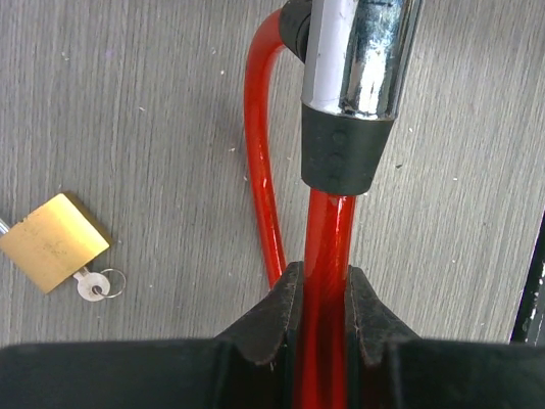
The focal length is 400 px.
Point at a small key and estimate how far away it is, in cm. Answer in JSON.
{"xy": [94, 284], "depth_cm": 23.4}
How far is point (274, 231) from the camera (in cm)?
24.7
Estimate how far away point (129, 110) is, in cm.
23.0
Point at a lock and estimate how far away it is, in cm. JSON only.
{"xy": [362, 42], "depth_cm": 8.6}
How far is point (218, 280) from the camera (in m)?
0.254
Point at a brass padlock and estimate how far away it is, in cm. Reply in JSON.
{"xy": [53, 242], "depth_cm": 22.1}
